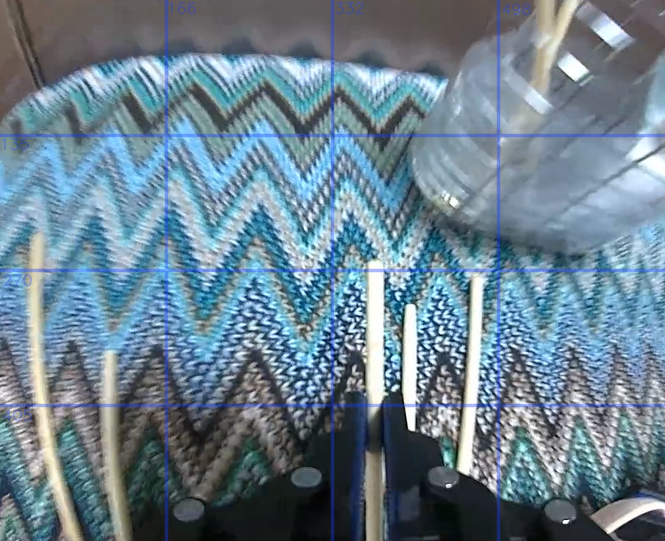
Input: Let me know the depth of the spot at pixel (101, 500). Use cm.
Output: 11.4 cm.
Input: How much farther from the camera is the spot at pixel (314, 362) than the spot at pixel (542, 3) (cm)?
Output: I'd say 6.1 cm.
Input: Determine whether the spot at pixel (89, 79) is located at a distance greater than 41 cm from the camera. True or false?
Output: False.
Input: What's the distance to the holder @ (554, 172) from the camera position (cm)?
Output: 13.5 cm from the camera.
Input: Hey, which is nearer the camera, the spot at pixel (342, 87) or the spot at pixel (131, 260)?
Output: The spot at pixel (131, 260), it seems.
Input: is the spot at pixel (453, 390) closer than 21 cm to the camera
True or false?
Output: True.
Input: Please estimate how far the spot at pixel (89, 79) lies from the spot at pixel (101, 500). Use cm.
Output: Somewhere around 25.0 cm.
